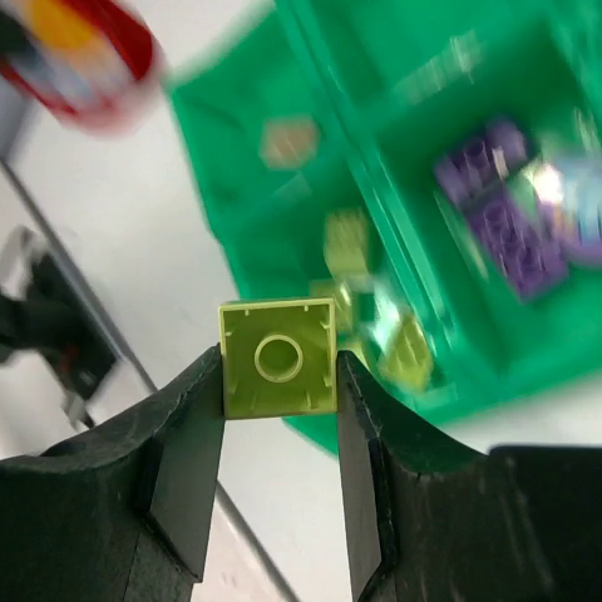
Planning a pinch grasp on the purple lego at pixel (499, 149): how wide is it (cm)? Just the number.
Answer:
3.2
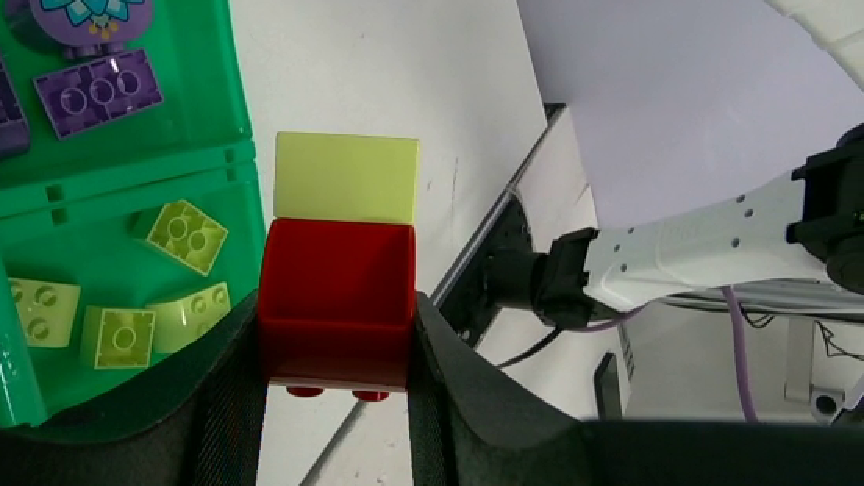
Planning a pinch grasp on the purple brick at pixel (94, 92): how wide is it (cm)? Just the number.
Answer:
3.1
